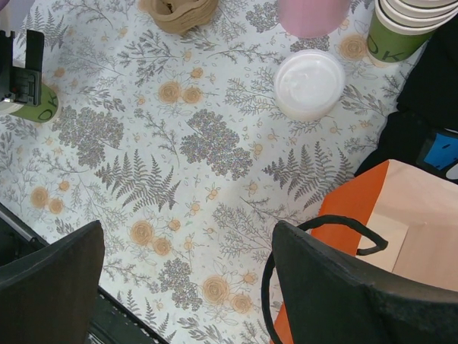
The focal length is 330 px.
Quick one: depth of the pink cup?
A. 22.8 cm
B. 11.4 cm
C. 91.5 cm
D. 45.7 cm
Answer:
D
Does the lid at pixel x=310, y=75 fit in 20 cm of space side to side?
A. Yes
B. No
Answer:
A
